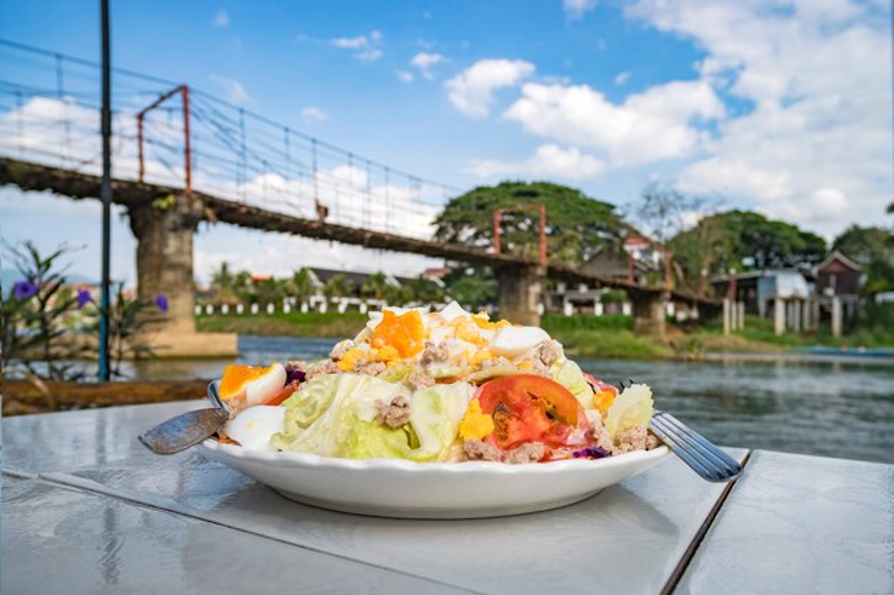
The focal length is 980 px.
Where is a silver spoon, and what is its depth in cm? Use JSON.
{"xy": [187, 427], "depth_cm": 55.4}
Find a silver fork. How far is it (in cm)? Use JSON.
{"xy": [694, 448], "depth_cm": 53.5}
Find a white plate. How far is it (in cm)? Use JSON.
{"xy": [429, 482], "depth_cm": 47.4}
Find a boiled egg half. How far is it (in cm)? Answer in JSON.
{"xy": [252, 384], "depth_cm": 58.7}
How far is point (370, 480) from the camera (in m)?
0.478
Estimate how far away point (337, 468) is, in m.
0.476
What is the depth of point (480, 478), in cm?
47.4
